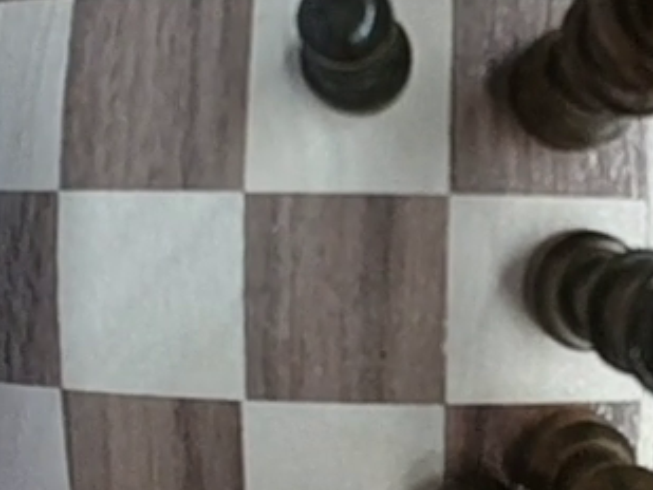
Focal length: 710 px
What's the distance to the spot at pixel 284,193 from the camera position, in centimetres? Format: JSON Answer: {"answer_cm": 10.3}
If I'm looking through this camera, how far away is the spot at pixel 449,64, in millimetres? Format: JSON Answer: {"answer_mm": 100}
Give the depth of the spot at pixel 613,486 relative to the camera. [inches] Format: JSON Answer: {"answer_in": 2.9}
